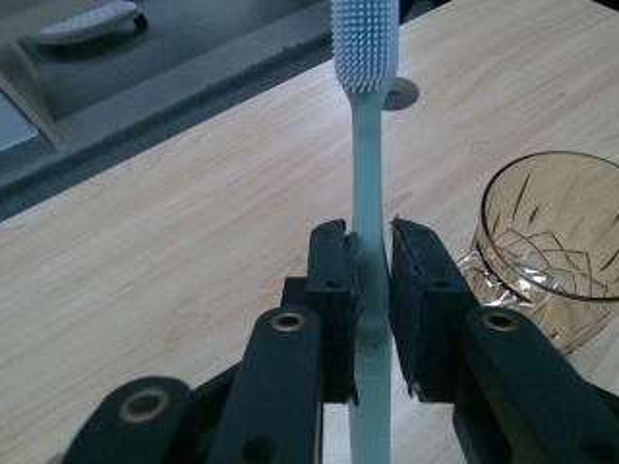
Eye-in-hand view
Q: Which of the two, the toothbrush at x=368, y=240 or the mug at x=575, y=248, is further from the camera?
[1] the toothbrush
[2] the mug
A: [2] the mug
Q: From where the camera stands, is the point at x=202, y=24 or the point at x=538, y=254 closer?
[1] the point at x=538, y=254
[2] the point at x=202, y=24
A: [1] the point at x=538, y=254
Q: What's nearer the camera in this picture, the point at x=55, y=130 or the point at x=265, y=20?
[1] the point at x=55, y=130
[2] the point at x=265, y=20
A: [1] the point at x=55, y=130
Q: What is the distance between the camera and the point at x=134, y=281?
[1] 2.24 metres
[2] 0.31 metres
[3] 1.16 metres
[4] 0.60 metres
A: [2] 0.31 metres
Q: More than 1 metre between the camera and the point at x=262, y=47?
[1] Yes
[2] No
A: [1] Yes
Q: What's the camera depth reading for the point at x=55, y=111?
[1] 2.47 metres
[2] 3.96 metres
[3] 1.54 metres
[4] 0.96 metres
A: [3] 1.54 metres
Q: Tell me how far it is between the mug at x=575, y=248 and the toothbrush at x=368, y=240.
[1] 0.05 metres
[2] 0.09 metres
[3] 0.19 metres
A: [3] 0.19 metres
